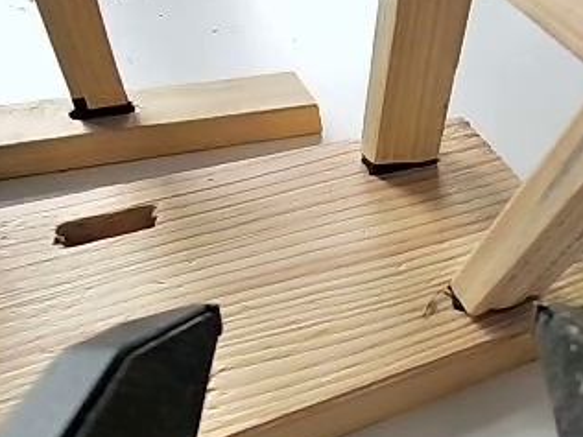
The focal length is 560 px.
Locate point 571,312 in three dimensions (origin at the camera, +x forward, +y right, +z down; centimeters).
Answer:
(8.7, 4.7, 1.5)

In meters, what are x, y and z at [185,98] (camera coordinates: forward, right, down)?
(0.323, -0.054, -0.062)

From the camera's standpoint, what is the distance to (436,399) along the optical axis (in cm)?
20.2

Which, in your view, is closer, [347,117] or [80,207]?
[80,207]

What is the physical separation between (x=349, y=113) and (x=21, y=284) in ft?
0.630

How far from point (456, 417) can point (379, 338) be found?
0.141ft

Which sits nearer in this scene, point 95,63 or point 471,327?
point 471,327

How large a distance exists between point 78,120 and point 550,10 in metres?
0.230

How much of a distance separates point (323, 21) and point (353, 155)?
174 millimetres

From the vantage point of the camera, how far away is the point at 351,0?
0.430 meters

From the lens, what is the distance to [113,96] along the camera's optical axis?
30.8 centimetres

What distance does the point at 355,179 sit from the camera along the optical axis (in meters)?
0.261

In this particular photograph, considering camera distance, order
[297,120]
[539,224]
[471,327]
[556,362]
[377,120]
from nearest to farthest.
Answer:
[556,362], [539,224], [471,327], [377,120], [297,120]

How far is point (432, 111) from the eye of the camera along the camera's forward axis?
0.249 meters

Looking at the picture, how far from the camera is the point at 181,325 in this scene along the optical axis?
0.299 ft

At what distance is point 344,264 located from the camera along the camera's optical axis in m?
0.226

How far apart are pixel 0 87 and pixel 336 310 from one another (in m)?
0.254

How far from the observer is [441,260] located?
8.79 inches

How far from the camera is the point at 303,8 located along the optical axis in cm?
42.4

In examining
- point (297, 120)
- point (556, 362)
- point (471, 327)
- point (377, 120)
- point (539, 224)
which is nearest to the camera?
point (556, 362)

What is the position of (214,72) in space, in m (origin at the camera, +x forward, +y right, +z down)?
(0.369, -0.044, -0.087)

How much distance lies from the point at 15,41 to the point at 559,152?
354mm

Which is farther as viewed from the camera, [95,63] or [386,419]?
[95,63]
